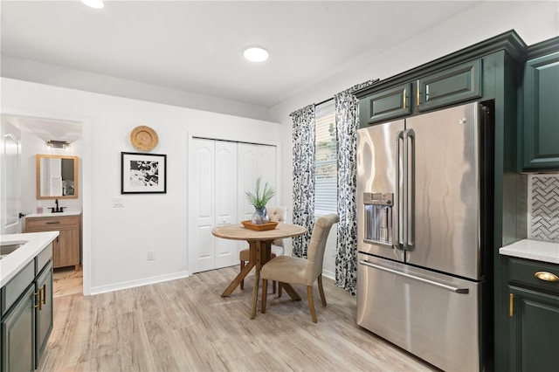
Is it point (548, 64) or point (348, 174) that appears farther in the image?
point (348, 174)

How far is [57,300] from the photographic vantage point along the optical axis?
3072 mm

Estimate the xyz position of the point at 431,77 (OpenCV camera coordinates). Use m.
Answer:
(1.13, -0.81, 2.02)

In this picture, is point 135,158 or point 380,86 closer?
point 380,86

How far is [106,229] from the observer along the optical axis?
133 inches

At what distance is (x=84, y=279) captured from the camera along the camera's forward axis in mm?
3230

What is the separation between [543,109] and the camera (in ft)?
5.73

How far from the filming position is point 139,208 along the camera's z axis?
3600mm

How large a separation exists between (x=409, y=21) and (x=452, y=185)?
1669 millimetres

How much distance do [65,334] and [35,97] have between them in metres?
2.50

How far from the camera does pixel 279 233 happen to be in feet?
9.21

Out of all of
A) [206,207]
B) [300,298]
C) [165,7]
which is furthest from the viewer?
[206,207]

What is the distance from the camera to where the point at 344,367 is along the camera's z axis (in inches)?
76.6

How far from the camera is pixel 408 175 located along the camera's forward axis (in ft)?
6.76

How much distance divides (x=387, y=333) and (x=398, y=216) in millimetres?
969

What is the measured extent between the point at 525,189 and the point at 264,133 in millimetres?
3515

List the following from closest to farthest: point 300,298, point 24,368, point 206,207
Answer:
point 24,368
point 300,298
point 206,207

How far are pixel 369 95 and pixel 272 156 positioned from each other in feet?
8.17

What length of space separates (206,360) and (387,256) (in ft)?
5.28

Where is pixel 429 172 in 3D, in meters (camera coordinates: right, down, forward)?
(1.08, -0.10, 1.96)

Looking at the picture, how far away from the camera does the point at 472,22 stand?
2326 mm

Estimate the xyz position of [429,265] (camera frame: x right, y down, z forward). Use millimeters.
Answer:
(1077, 569, 1954)

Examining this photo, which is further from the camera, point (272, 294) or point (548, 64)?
point (272, 294)
